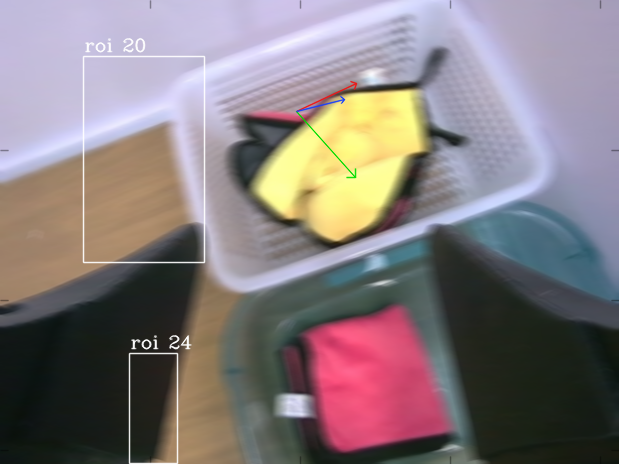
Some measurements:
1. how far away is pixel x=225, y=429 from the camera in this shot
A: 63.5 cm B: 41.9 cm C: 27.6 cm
B
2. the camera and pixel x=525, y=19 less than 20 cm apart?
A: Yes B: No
B
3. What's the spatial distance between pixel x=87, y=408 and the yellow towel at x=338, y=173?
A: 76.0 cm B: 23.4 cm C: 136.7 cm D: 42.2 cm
D
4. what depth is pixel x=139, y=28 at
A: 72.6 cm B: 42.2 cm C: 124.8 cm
B
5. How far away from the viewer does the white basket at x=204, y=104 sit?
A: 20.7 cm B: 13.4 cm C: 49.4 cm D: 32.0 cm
C
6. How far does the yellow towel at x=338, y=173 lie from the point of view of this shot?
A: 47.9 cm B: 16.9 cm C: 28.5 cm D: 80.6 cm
A
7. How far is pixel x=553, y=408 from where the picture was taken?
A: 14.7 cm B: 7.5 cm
B
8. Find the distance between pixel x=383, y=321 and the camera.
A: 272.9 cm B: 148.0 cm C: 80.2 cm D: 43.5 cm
D
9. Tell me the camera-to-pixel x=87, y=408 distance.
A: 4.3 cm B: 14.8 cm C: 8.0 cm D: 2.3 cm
C
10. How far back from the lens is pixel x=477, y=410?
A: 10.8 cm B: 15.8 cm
A
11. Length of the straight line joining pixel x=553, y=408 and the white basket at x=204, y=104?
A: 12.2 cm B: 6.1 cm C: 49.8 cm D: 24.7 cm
C
